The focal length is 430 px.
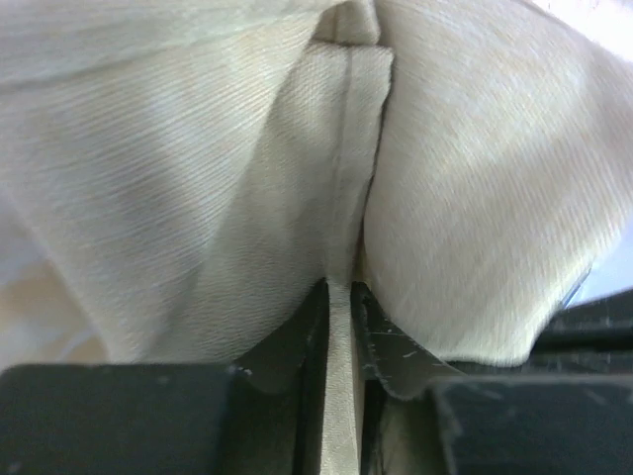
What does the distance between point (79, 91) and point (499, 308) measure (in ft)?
0.307

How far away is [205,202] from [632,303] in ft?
0.372

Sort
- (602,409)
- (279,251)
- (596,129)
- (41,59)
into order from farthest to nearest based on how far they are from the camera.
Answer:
(279,251), (596,129), (41,59), (602,409)

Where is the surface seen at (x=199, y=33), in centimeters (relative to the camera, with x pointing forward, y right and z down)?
(7.5, -2.0, -3.5)

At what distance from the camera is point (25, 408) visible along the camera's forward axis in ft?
0.106

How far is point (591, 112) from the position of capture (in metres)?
0.088

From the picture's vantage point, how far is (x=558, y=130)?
90 mm

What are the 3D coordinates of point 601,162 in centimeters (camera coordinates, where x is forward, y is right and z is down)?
(8.6, 6.0, -1.6)

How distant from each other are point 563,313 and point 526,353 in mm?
20

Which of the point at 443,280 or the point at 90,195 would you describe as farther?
the point at 443,280

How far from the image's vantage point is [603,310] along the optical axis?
11.1cm

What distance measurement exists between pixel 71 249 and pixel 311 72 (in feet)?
0.197

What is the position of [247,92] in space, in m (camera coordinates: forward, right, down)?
(0.084, -0.013, -0.028)

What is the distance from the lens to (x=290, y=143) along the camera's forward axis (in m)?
0.099

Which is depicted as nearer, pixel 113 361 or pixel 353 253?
pixel 113 361

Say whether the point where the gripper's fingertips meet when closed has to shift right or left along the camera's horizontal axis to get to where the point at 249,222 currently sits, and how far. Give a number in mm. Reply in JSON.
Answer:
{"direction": "left", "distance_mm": 24}

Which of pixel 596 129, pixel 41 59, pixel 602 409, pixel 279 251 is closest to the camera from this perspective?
pixel 602 409

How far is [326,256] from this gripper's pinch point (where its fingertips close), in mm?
31

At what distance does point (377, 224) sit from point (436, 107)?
0.112 ft

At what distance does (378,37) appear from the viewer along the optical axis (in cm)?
10.0

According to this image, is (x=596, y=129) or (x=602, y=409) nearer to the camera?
(x=602, y=409)

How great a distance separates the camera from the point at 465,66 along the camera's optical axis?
93mm

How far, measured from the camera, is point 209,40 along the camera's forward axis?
76mm

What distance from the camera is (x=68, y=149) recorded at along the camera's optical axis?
73 mm

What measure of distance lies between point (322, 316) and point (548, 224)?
0.195 ft

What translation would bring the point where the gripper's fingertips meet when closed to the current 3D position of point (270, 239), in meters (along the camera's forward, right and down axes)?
(-0.043, -0.019, -0.019)
